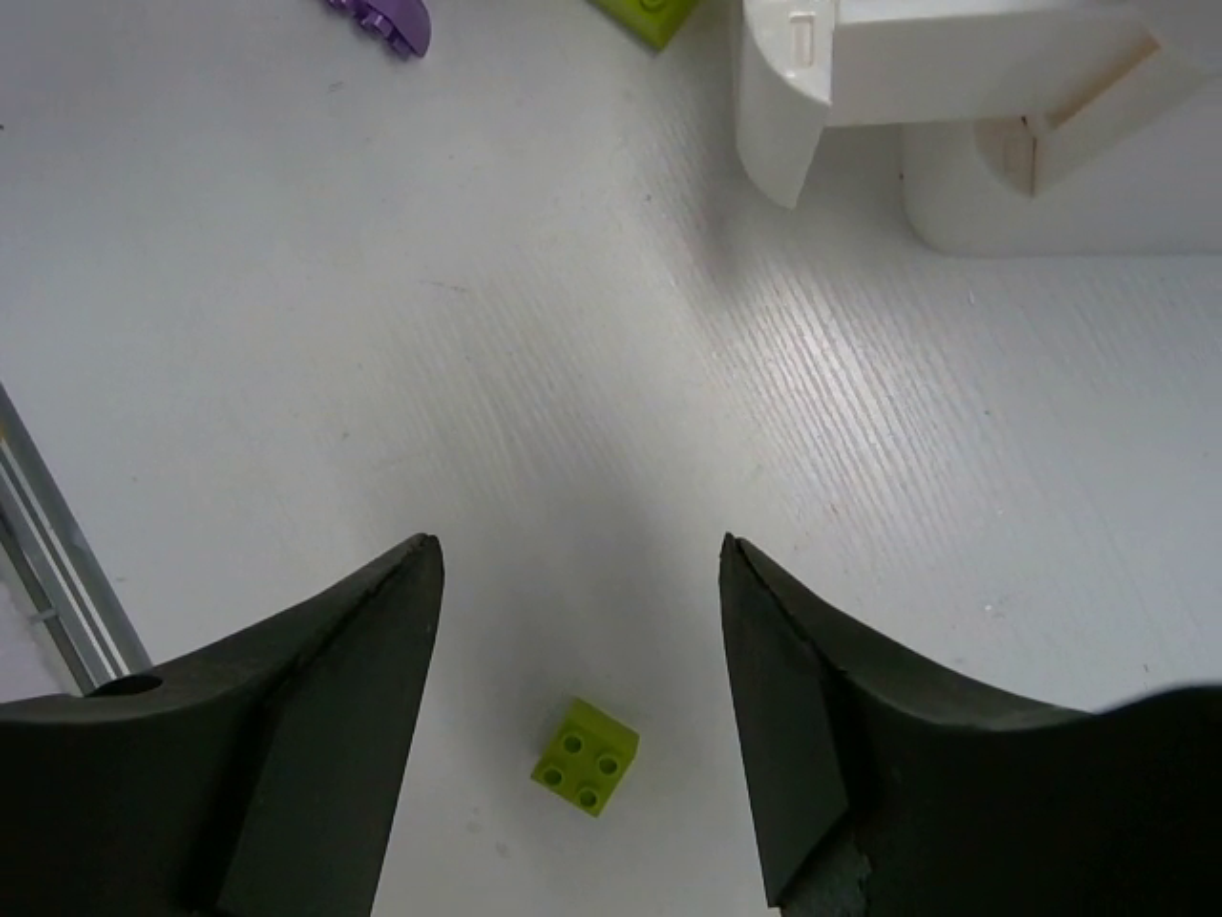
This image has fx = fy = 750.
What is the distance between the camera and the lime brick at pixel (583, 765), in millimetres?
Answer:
294
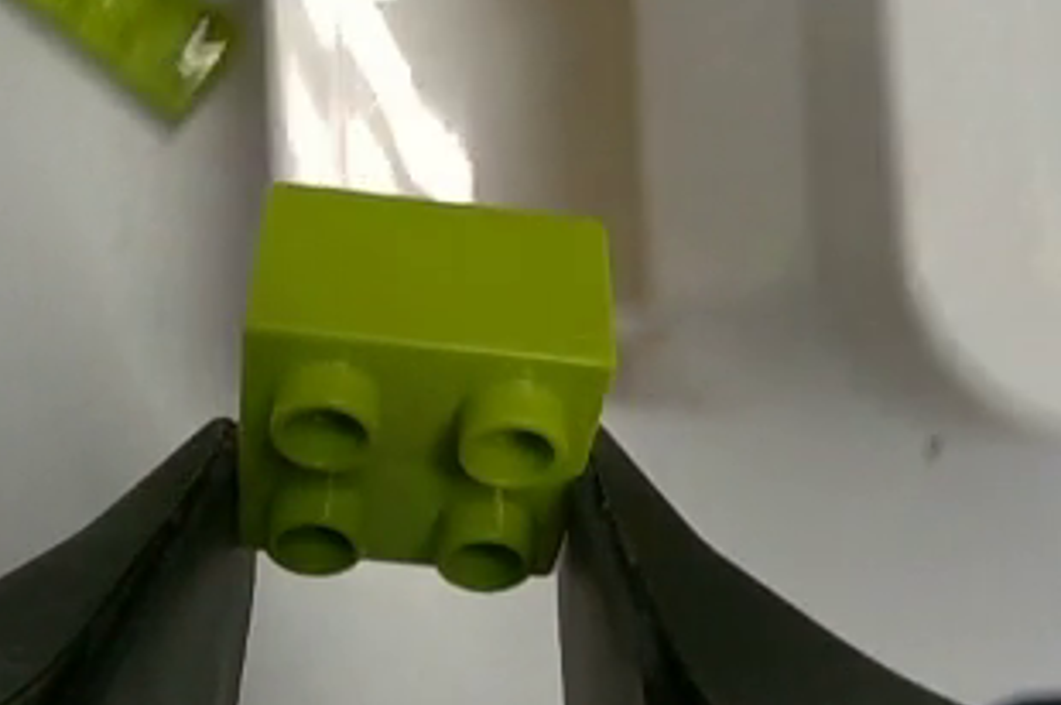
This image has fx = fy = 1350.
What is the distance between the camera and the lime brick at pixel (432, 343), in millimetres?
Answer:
123
